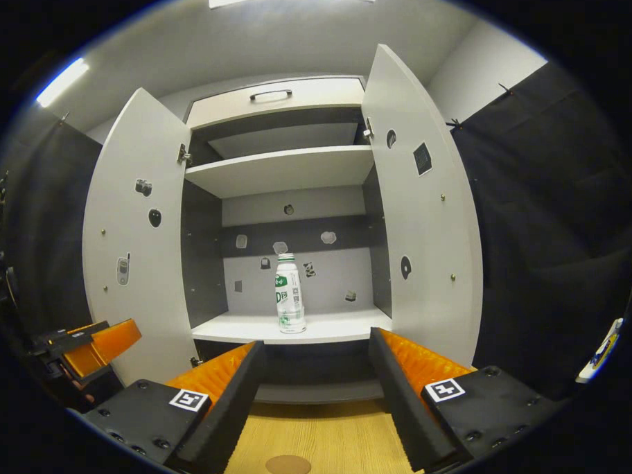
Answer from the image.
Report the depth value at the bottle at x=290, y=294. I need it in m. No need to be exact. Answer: ~0.54 meters
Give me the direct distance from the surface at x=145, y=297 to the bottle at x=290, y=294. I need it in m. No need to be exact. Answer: ~0.35 meters
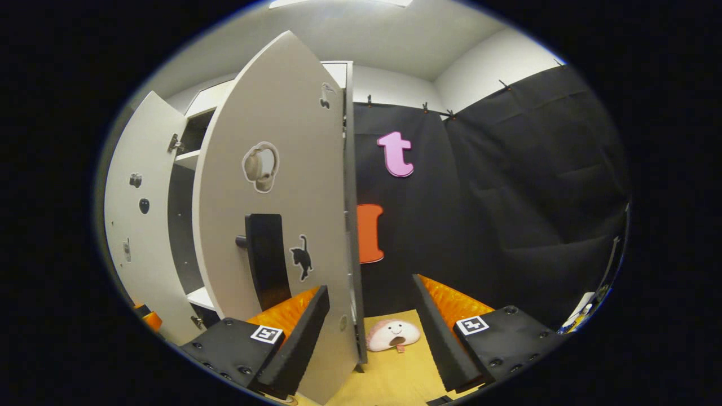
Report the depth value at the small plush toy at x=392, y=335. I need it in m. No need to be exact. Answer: ~0.59 meters
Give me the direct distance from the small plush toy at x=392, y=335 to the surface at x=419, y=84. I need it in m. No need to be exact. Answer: ~2.23 meters
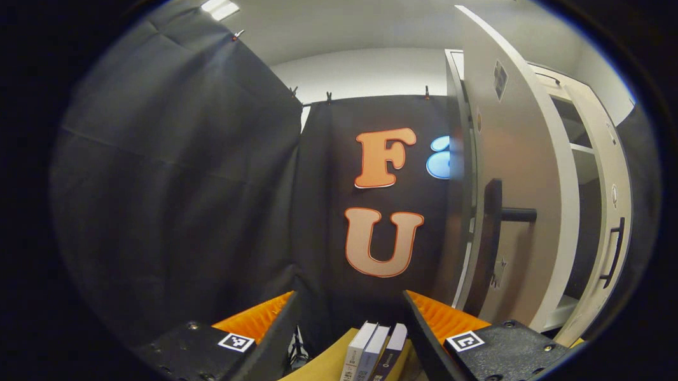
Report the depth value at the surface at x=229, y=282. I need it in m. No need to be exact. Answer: ~0.52 meters
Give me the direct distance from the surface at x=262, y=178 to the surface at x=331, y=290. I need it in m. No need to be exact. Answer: ~0.64 meters
